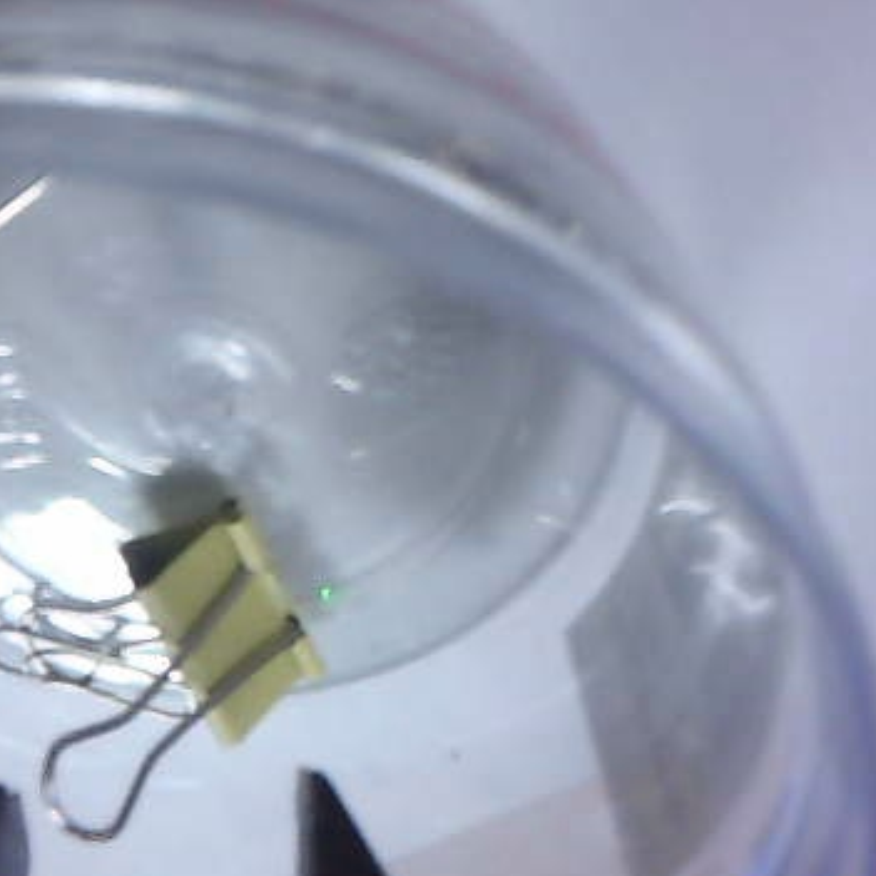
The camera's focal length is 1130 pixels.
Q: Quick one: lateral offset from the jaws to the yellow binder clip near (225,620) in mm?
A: 3 millimetres to the right
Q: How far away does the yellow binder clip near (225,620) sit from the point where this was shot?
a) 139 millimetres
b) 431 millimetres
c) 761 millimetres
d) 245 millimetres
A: a)
